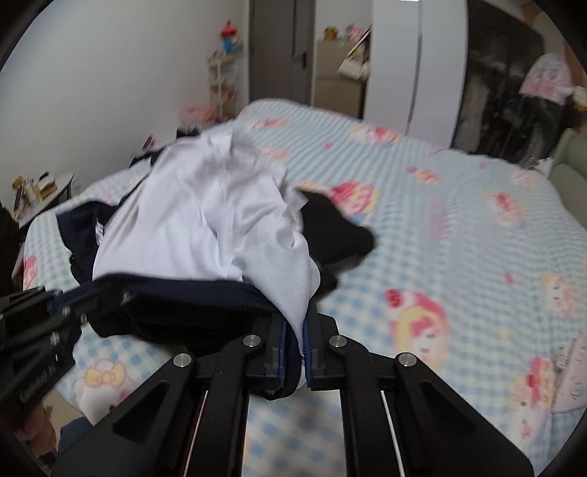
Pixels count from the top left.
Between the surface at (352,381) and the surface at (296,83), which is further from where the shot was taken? the surface at (296,83)
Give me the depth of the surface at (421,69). 44.5 inches
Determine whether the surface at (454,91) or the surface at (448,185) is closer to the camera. the surface at (448,185)
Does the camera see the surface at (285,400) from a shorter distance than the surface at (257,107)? yes
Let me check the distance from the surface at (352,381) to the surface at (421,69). 77.2 inches
